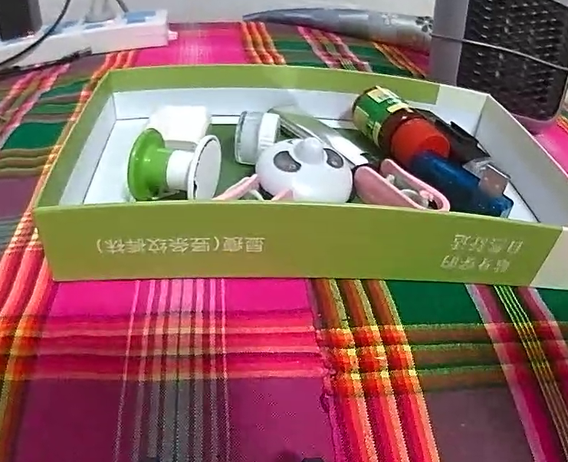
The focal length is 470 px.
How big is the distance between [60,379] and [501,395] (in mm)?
151

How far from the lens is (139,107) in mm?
273

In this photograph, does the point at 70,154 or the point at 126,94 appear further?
the point at 126,94

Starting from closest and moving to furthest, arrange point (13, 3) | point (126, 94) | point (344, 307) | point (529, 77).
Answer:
point (344, 307)
point (126, 94)
point (529, 77)
point (13, 3)

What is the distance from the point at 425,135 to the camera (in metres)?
0.233

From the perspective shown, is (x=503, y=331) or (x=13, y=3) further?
(x=13, y=3)

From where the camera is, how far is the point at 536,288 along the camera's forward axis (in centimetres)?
19.4

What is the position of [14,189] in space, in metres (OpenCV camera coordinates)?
(-0.138, -0.029, 0.218)

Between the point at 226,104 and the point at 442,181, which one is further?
the point at 226,104

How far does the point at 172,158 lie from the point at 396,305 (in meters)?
0.106

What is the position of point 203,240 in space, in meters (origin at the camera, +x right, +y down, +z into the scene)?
(-0.028, 0.003, 0.163)

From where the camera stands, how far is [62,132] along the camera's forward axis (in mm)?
268

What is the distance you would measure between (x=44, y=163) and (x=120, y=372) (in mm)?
154

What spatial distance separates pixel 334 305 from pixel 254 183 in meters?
0.063

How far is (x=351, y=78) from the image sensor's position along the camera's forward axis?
0.916 ft

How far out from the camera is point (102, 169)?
23.1 cm

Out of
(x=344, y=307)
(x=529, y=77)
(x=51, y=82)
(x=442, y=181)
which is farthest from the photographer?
(x=51, y=82)

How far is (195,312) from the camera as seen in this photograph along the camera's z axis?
0.530ft

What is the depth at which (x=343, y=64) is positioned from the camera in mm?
410

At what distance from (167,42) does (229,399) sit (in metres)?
0.388

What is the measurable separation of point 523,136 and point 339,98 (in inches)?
4.43

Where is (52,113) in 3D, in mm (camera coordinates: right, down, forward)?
(-153, -89, 292)

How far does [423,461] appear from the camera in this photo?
124mm
